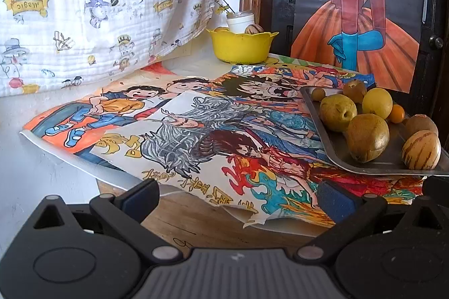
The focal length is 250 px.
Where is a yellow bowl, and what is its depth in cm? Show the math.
Location: (233, 48)
Edge pixels: (213, 46), (269, 48)
Span in the image = √((269 − 213)² + (48 − 46)²) = 56 px
Physical span ≈ 16.7 cm
Depth = focal length × physical span / span in the image = 250 × 16.7 / 56 = 74.6 cm
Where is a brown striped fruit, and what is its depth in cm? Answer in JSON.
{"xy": [420, 153], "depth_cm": 23.0}
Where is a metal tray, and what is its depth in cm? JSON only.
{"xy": [385, 161], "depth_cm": 26.2}
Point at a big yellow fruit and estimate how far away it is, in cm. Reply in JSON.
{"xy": [378, 102], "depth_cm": 35.1}
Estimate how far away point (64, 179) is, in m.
0.35
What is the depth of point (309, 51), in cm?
102.4
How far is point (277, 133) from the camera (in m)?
0.31
